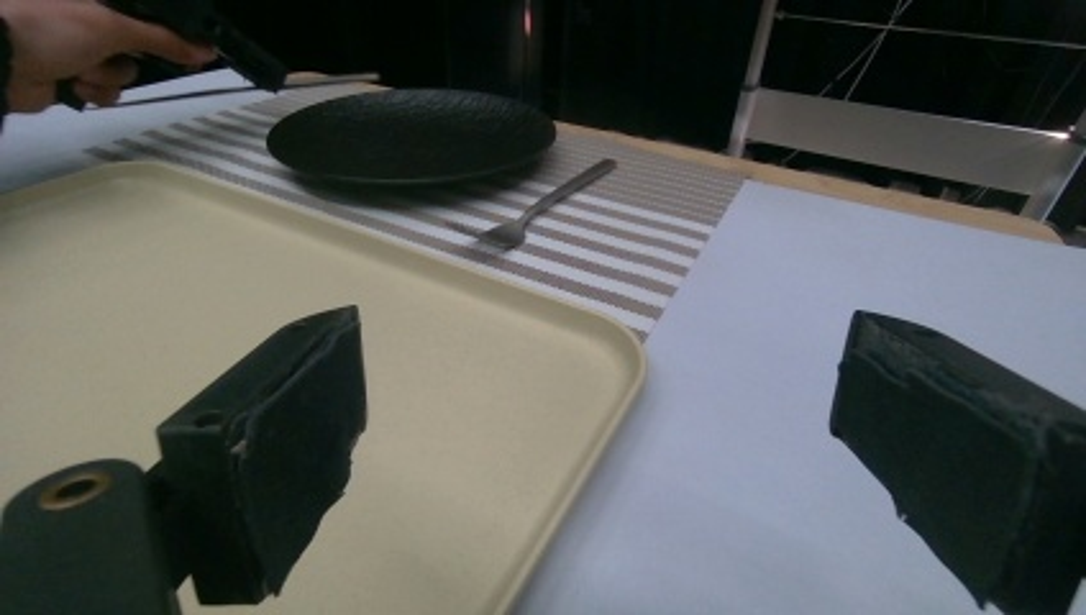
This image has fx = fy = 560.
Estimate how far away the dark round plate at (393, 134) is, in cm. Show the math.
Real span ≈ 20.5 cm
Edges: (267, 137), (554, 137)
Span in pixels = 554 - 267 = 287 px
Depth = focal length · real span / span in pixels = 560 · 20.5 / 287 = 40.0 cm
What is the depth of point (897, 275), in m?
0.310
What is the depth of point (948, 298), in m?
0.294
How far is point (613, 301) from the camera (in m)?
0.280
